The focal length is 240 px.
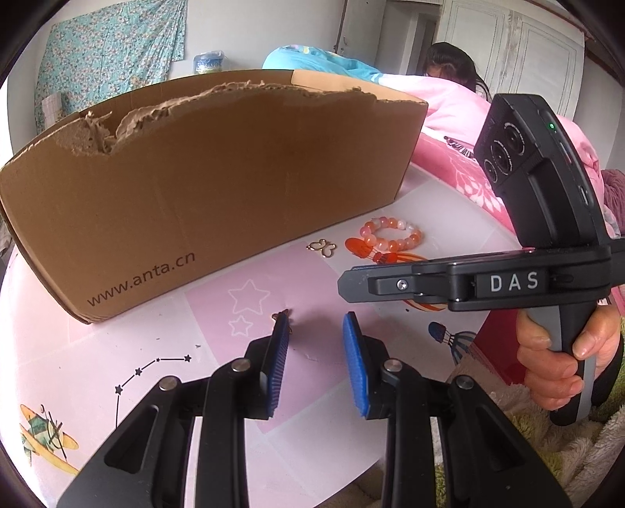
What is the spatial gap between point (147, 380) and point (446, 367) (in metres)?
0.168

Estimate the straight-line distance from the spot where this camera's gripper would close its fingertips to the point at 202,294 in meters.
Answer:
0.068

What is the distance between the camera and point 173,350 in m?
0.106

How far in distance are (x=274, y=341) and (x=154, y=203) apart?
80 millimetres

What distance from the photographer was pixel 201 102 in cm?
7.0

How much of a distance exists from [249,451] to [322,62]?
64.0 cm

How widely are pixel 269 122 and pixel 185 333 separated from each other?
4.56 inches

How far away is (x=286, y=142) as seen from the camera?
0.362ft

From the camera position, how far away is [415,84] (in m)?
0.432

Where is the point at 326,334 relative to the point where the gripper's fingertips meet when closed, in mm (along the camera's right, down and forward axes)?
(8, 4, -2)

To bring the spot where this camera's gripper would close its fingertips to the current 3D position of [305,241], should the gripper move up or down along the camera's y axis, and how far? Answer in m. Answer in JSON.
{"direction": "up", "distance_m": 0.051}

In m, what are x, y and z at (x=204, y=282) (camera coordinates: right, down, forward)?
(-0.067, 0.012, 0.139)

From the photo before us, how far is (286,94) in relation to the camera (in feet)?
0.292

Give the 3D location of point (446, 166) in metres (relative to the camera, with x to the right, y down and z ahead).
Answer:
(0.195, -0.142, 0.292)

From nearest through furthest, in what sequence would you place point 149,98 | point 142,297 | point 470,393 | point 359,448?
1. point 470,393
2. point 359,448
3. point 142,297
4. point 149,98

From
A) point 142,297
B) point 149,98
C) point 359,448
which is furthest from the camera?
point 149,98

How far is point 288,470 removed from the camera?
76 mm

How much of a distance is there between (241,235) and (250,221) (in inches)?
0.40

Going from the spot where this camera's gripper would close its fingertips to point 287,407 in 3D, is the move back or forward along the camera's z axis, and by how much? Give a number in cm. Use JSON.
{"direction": "back", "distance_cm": 3.3}

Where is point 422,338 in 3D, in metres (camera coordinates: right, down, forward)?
(0.068, 0.046, 0.133)

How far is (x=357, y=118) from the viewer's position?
12.3cm

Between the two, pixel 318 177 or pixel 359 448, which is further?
pixel 318 177

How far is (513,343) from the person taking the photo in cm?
26.0

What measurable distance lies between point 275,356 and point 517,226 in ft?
0.517

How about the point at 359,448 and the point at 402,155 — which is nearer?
the point at 359,448

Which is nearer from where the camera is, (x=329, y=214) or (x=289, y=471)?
(x=289, y=471)

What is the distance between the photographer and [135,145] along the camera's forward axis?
0.065 m
